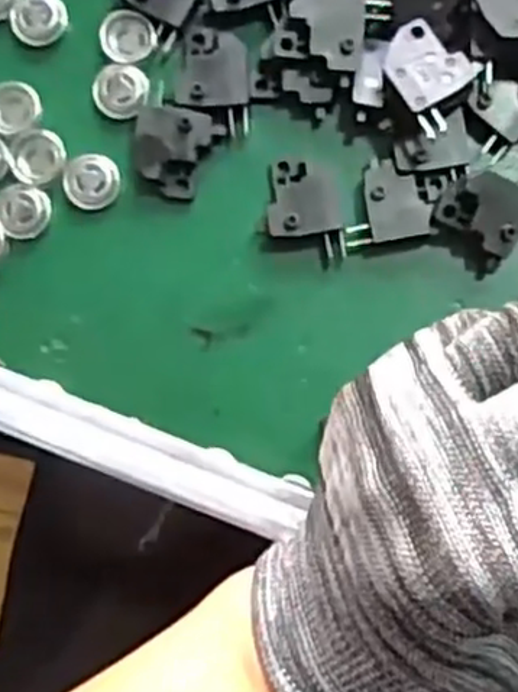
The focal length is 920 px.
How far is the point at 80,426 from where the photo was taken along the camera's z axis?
300 millimetres

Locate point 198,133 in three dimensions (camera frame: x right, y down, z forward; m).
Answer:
(-0.019, -0.070, 0.303)

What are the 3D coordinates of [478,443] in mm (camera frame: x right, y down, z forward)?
(50, 22, 205)

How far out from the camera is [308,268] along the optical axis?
0.305m

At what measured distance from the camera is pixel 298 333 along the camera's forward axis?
0.303 m

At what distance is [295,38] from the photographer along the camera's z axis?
293 millimetres

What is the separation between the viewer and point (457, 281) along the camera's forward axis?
0.300 meters

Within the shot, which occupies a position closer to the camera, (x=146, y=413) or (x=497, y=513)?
(x=497, y=513)

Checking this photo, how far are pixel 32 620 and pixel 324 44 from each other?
281 millimetres

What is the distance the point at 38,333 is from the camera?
311 millimetres

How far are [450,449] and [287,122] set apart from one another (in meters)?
0.144

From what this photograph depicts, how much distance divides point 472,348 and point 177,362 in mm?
119

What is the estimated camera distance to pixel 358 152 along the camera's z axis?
30.4cm

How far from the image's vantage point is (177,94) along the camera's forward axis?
30.3 cm

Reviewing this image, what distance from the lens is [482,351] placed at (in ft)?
0.706

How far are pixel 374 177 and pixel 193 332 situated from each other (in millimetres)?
78

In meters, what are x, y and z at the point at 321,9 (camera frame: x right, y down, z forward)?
(0.020, -0.107, 0.288)

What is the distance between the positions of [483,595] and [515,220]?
0.138m

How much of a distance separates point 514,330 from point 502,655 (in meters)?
0.077

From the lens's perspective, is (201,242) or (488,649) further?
(201,242)

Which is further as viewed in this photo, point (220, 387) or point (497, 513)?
point (220, 387)
